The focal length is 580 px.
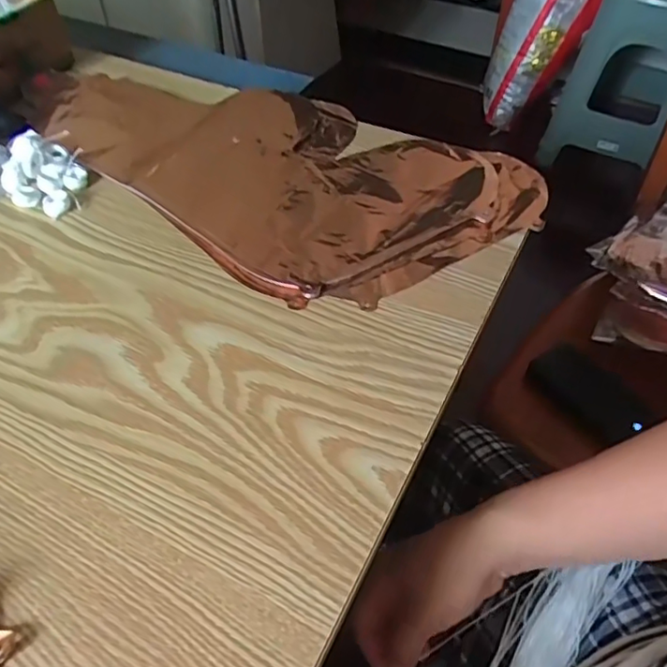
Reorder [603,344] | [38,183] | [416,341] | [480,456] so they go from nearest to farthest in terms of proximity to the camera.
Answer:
[416,341] → [38,183] → [480,456] → [603,344]

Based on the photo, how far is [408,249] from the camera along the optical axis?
1.402ft

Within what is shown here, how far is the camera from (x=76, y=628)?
26.6 cm

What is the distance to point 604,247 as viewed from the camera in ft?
2.608

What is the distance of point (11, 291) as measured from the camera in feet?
1.348

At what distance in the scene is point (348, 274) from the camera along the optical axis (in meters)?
0.410

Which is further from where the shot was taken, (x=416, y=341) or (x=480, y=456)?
(x=480, y=456)

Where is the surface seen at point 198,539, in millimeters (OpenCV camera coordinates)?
(-68, 104, 291)

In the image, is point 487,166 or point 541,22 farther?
point 541,22

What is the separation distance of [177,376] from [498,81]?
2059mm

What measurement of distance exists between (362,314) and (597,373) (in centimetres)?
48.7

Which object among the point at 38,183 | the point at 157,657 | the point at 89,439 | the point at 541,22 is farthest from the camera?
the point at 541,22

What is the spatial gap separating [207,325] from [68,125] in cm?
29.4

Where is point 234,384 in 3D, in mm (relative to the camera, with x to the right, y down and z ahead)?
(-60, 31, 353)

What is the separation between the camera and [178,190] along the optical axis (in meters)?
0.489

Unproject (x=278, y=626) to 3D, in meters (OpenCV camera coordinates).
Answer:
(-0.025, 0.133, 0.263)

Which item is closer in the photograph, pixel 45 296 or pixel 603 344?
pixel 45 296

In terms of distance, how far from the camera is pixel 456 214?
0.450 metres

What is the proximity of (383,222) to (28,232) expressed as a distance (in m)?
0.278

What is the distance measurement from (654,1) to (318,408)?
5.920 feet

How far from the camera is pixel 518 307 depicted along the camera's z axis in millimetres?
2175

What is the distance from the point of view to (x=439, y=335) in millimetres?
373

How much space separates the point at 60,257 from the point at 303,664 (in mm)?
332
